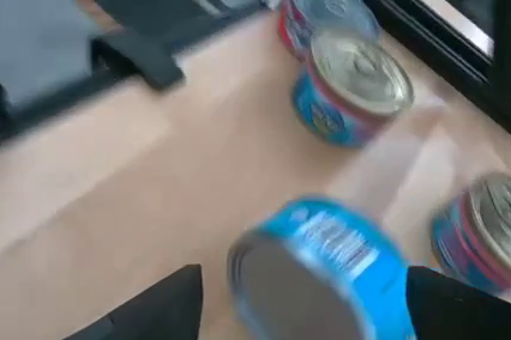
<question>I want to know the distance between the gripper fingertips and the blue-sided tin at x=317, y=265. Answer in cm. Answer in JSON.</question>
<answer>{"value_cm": 2.4}</answer>
